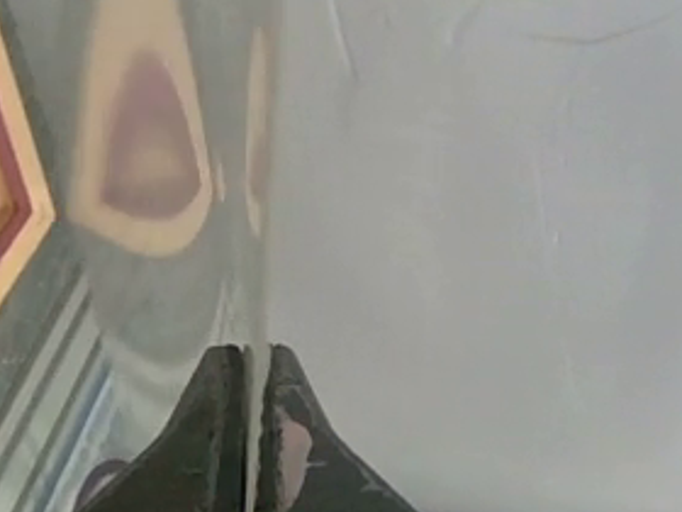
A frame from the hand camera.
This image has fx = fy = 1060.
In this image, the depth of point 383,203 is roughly 54.1 centimeters.
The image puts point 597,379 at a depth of 59.9 centimeters.
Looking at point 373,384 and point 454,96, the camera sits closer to point 454,96.
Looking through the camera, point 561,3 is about 44.2 centimeters away.
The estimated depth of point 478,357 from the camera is 60.7 centimeters.
